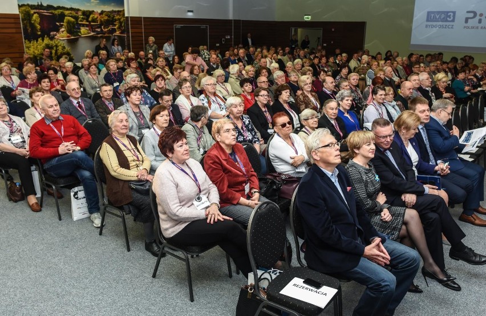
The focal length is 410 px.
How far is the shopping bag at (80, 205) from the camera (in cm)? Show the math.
Edge pixels: (74, 187), (81, 219)
True span: about 32.5 cm
Span in the image = sqrt((81 - 74)^2 + (219 - 187)^2) = 33 px
Distance from the camera = focal length * true span / span in the image = 410 * 32.5 / 33 = 403.8 cm
